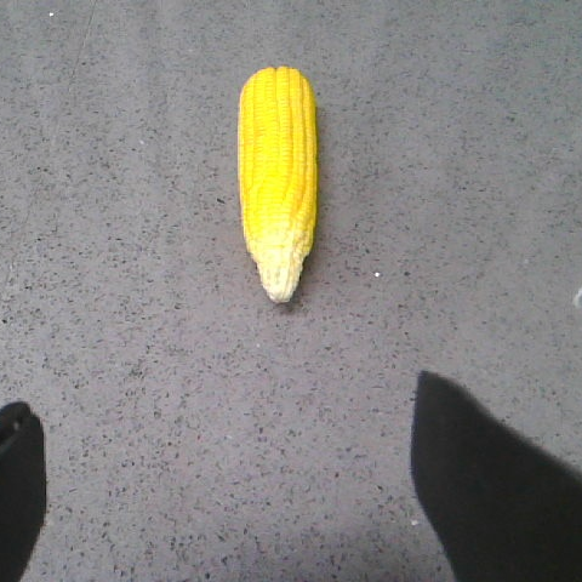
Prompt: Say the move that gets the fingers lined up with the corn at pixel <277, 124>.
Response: right by 0.030 m; up by 0.030 m

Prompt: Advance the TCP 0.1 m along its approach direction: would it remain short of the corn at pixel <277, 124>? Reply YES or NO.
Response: YES

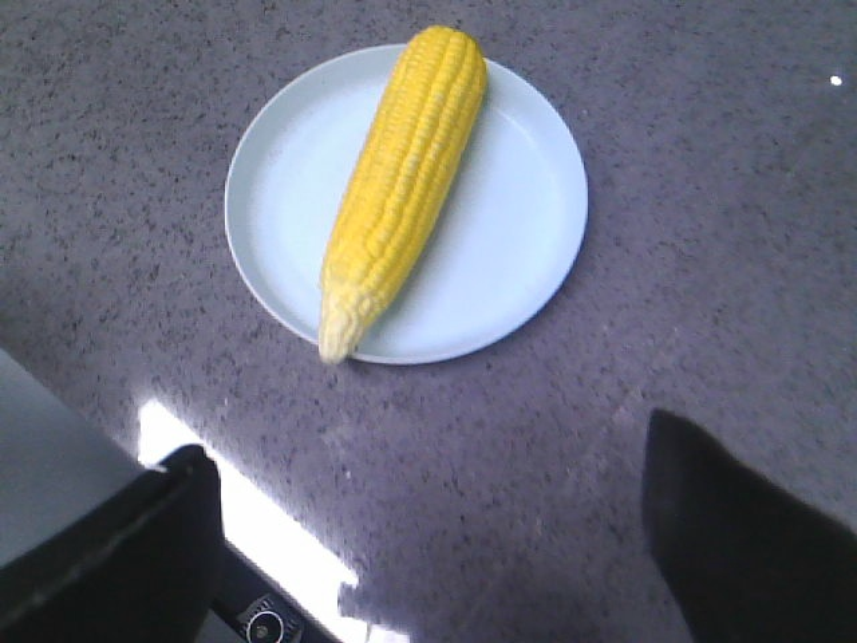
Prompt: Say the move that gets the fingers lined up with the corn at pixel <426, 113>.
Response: left by 0.004 m; up by 0.046 m

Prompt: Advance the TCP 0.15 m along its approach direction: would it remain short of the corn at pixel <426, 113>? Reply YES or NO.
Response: YES

